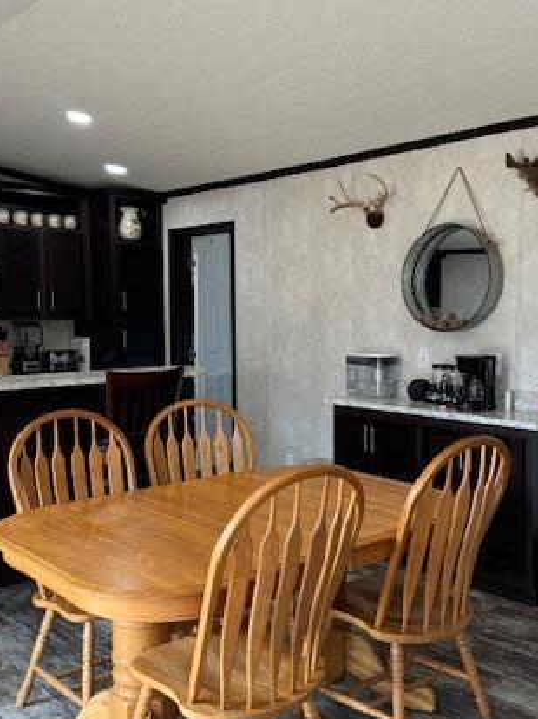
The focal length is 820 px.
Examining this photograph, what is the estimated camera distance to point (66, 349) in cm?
707

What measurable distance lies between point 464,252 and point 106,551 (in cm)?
297

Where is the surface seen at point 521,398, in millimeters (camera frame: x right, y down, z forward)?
(1327, 204, 4290)

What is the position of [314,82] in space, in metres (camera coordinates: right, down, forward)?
(0.23, -1.36, 4.03)

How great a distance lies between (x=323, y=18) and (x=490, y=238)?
1656mm

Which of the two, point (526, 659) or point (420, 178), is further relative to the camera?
point (420, 178)

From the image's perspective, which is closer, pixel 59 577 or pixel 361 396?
pixel 59 577

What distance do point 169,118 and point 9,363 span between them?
266 centimetres

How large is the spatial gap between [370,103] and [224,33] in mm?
1003

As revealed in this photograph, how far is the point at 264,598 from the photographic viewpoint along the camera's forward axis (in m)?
1.92

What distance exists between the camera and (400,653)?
8.03 feet

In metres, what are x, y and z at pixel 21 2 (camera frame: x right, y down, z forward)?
(-0.95, -1.37, 3.17)

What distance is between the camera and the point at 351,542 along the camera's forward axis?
82.0 inches

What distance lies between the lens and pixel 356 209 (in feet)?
17.1

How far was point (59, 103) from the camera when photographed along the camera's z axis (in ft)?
15.8

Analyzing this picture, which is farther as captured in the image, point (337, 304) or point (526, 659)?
point (337, 304)

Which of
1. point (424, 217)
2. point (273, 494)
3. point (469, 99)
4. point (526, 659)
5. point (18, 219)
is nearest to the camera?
point (273, 494)

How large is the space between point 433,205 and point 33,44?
2.30m

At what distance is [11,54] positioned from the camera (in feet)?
13.6

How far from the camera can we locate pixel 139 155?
5.77 meters

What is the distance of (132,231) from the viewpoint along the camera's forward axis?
6756 millimetres

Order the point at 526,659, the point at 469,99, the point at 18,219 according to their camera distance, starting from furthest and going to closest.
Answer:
the point at 18,219
the point at 469,99
the point at 526,659

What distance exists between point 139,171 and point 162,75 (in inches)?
82.3
